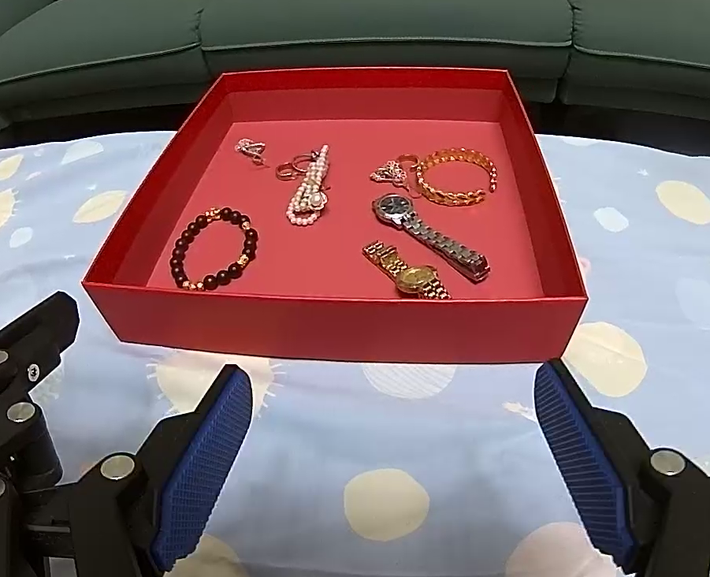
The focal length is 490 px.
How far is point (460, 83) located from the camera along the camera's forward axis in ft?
1.156

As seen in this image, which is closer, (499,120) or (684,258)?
(684,258)

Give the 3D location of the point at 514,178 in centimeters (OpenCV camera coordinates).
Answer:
(11.2, -7.6, 32.1)

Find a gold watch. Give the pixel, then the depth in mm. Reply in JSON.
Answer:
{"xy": [407, 273], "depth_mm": 259}

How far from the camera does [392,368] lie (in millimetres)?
230

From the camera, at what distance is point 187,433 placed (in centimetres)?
9.0

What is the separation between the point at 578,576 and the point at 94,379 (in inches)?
9.77

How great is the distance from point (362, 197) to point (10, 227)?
0.970 ft

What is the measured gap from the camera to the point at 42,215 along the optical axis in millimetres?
337

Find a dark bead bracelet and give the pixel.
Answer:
(214, 247)

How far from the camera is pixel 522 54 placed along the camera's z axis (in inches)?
29.22

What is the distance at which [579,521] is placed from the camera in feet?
0.556

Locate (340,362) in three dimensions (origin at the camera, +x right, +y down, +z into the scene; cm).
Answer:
(-0.7, 3.6, 23.5)

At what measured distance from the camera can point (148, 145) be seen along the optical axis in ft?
1.276

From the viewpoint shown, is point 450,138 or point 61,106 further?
point 61,106

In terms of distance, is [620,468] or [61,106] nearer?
[620,468]

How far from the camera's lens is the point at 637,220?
284mm

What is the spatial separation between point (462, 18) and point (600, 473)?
0.824 metres

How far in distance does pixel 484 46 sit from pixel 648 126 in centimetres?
50.1

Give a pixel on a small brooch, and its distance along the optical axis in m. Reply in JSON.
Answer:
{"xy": [254, 149], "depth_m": 0.365}

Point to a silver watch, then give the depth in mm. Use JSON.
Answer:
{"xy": [433, 232], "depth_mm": 284}

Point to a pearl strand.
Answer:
(309,196)

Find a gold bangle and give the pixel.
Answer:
(458, 178)
